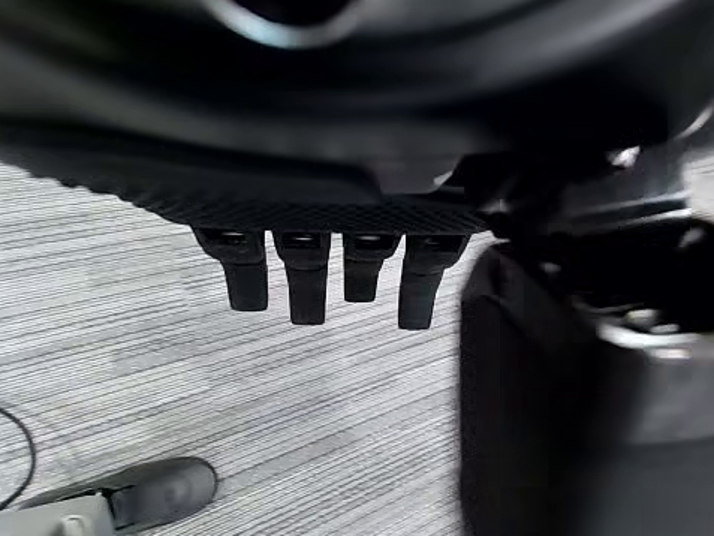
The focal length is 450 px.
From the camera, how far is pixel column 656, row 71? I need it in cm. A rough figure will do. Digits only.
5
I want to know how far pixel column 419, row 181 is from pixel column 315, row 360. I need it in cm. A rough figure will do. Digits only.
57
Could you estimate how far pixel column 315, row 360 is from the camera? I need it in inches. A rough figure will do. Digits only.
24
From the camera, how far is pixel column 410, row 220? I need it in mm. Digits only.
104
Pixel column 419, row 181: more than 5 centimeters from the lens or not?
yes
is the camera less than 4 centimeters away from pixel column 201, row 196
no
